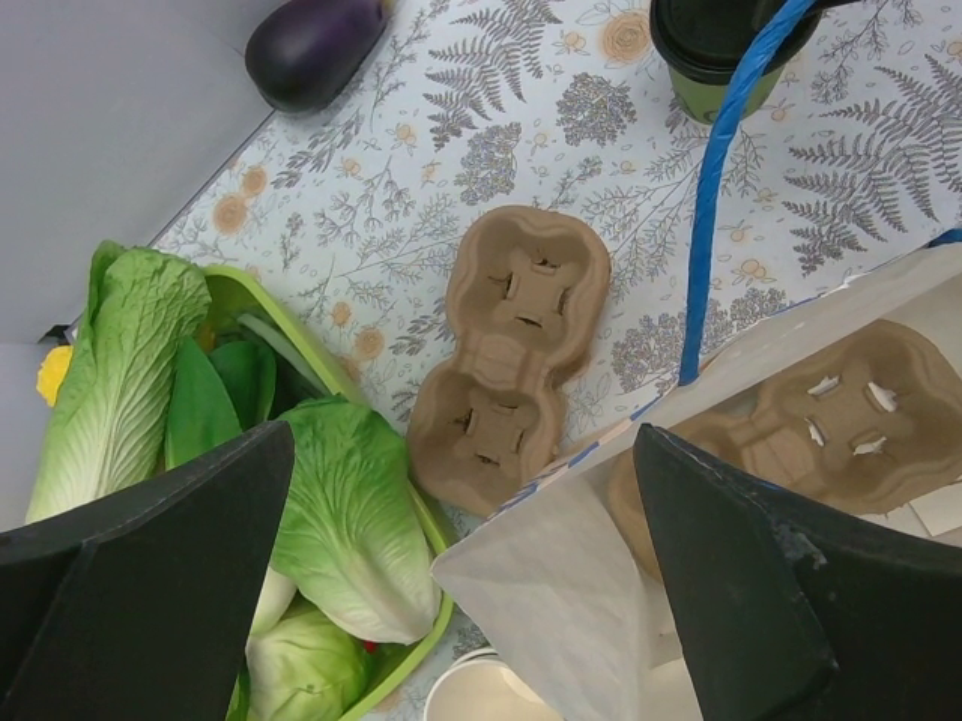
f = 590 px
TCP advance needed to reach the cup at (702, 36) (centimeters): 26.3
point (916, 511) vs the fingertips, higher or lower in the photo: lower
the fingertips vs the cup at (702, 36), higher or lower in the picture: lower
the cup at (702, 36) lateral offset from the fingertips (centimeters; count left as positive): -12.8
